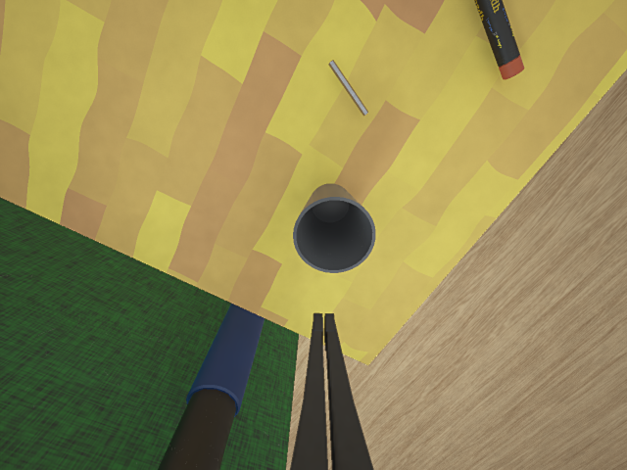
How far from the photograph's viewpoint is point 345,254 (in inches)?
11.35

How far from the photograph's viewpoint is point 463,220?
0.358m

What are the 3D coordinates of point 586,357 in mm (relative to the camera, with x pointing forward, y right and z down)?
(1374, 1327, 598)

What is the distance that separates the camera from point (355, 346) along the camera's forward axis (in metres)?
0.440

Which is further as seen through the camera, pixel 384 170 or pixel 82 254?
pixel 82 254

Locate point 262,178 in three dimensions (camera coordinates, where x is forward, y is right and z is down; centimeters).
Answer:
(34.3, -6.2, -6.8)

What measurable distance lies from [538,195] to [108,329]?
1.424 m

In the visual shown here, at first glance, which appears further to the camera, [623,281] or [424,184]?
[623,281]

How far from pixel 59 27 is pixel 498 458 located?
97.92 inches

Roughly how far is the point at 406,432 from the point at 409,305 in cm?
162.4

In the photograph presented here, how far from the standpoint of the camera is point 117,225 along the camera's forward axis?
0.370m

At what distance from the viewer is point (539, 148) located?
1.059 ft

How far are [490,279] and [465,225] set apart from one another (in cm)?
105.0

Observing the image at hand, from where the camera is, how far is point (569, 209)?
1.093m

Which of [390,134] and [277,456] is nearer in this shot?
[390,134]

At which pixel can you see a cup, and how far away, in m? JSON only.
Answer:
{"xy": [333, 230], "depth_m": 0.339}

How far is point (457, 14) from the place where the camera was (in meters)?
0.277

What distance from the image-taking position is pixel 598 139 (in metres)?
0.995
